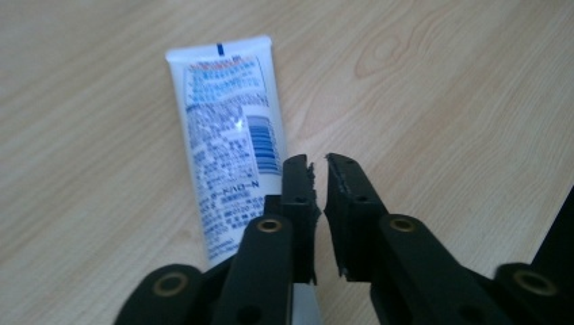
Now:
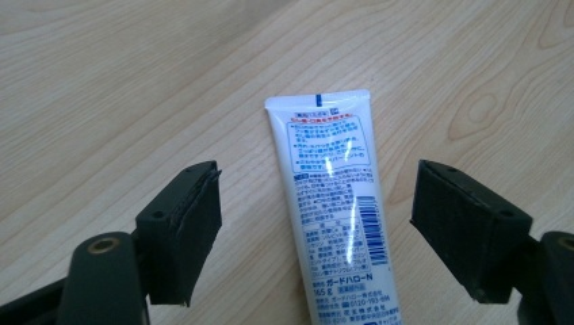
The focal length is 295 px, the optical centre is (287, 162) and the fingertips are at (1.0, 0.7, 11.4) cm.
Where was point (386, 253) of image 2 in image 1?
[279, 167]
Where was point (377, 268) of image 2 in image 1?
[264, 177]
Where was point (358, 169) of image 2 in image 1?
[250, 95]
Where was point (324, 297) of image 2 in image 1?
[208, 212]
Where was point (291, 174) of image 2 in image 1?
[184, 107]
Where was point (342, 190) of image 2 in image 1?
[232, 113]
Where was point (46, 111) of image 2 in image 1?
out of view
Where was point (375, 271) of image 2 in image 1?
[262, 179]
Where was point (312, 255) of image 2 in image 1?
[198, 175]
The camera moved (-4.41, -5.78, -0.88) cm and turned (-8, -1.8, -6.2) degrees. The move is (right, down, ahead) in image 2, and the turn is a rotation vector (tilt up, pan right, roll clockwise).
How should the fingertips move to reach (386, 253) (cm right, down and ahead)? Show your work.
In image 1: (279, 167)
Lens distortion: small
Corrected for the turn = (279, 167) rotated by (8, 1.8, 6.2) degrees = (290, 125)
Parallax in y = 125 - 253 = -128 px
Pixels from centre = 125 - 162 = -37 px
Depth = (focal length * move down - pixels from centre * move ahead) / parallax = (295 * (-5.78) - (-37) * (-0.88)) / (-128) = (-1705.1 - 32.56) / (-128) = -1737.66 / (-128) = 13.6 cm
Right of the camera = (x - centre x) * depth / focal length = (386 - 287) * 13.6 / 295 = 4.6 cm
Down from the camera = (y - centre y) * depth / focal length = (253 - 162) * 13.6 / 295 = 4.2 cm
Offset = (right, down, depth) - fingertips = (4.6, 4.2, 13.6) - (1.0, 0.7, 11.4) = (3.6, 3.5, 2.2) cm
Between the fingers? no
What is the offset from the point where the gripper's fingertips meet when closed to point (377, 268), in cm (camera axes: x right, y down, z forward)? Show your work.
In image 1: (264, 177)
Lens distortion: small
Corrected for the turn = (264, 177) rotated by (8, 1.8, 6.2) degrees = (274, 134)
Parallax in y = 134 - 268 = -134 px
Pixels from centre = 134 - 162 = -28 px
Depth = (focal length * move down - pixels from centre * move ahead) / parallax = (295 * (-5.78) - (-28) * (-0.88)) / (-134) = (-1705.1 - 24.64) / (-134) = -1729.74 / (-134) = 12.9 cm
Right of the camera = (x - centre x) * depth / focal length = (377 - 287) * 12.9 / 295 = 3.9 cm
Down from the camera = (y - centre y) * depth / focal length = (268 - 162) * 12.9 / 295 = 4.6 cm
Offset = (right, down, depth) - fingertips = (3.9, 4.6, 12.9) - (1.0, 0.7, 11.4) = (2.9, 3.9, 1.5) cm
Between the fingers? no
